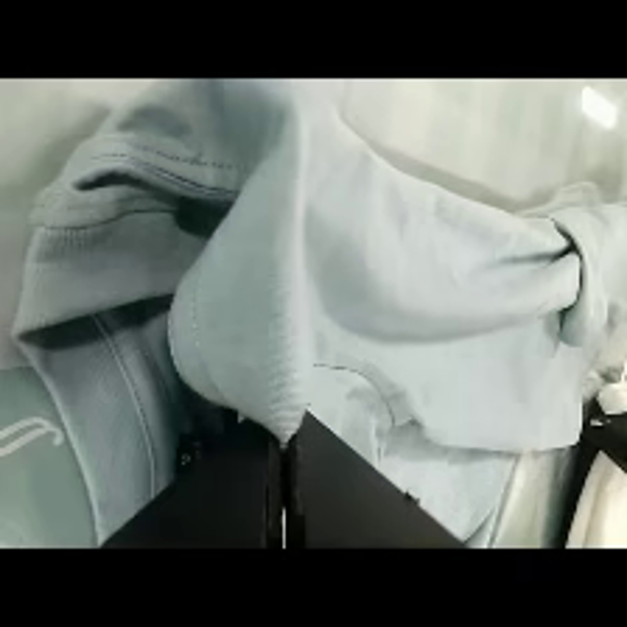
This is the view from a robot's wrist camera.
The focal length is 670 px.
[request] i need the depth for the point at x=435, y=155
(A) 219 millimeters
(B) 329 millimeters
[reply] B
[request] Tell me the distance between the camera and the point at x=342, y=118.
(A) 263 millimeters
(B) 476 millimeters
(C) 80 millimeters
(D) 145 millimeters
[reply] A
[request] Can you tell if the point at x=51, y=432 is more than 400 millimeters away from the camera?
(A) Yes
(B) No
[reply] B
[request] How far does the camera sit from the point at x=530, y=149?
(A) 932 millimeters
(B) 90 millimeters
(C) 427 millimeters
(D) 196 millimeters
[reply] C
